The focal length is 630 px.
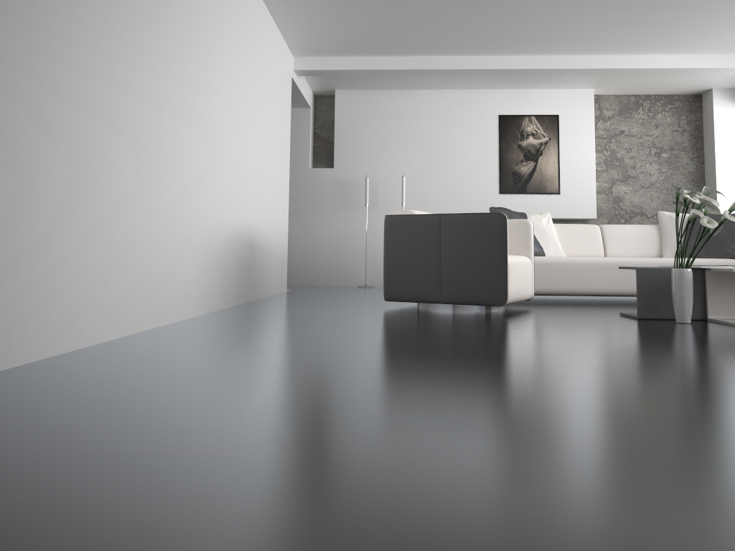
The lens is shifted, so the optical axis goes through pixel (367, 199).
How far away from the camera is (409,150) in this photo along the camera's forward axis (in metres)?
7.98

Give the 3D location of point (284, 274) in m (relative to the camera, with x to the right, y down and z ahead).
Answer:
(-0.84, 0.75, 6.38)

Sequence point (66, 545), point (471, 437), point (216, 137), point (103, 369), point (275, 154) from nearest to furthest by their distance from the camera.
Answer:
point (66, 545)
point (471, 437)
point (103, 369)
point (216, 137)
point (275, 154)

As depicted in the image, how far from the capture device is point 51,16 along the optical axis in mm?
2138

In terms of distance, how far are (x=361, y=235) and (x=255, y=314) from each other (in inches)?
163

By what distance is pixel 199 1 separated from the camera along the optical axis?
368 centimetres

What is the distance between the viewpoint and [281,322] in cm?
339

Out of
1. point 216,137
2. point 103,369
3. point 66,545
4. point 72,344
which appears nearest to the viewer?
point 66,545

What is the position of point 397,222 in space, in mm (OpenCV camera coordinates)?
(211, 163, 4469)

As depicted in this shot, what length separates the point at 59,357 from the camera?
2139mm

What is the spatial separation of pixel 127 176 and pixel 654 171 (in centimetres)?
712

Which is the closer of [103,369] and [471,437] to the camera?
[471,437]

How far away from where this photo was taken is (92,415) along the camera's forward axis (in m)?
1.37

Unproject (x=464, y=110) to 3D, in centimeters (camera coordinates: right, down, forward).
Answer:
(123, -113, 799)

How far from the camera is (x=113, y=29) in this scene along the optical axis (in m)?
2.59

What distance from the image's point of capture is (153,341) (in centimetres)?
256

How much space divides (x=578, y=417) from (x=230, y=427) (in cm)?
76

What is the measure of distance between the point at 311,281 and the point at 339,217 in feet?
2.86

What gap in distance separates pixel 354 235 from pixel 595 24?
3.73 metres

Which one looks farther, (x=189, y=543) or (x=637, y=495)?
(x=637, y=495)

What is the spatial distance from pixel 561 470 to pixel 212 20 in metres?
3.53

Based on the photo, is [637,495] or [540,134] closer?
[637,495]

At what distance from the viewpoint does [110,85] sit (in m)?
2.58
